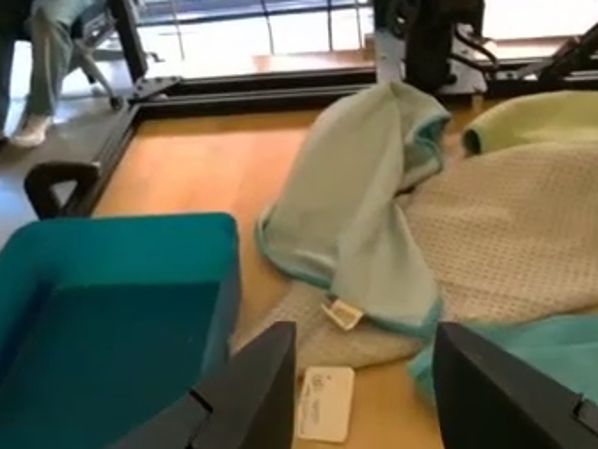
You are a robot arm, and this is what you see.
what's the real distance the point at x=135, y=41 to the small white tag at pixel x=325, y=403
About 2.13 m.

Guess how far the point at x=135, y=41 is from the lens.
Depth: 2.24 m.

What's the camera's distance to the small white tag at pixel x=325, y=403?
Maybe 0.39 m.

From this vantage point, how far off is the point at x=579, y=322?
Roughly 0.41 m.

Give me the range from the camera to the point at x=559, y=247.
It's 0.47 m away.

